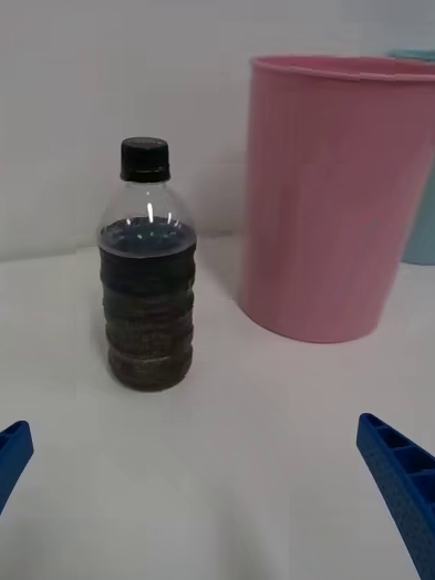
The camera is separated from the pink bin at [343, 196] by 34 centimetres.
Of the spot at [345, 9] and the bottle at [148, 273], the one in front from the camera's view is the bottle at [148, 273].
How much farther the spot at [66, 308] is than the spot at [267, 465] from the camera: 16 centimetres.
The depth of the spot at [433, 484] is 12 centimetres.
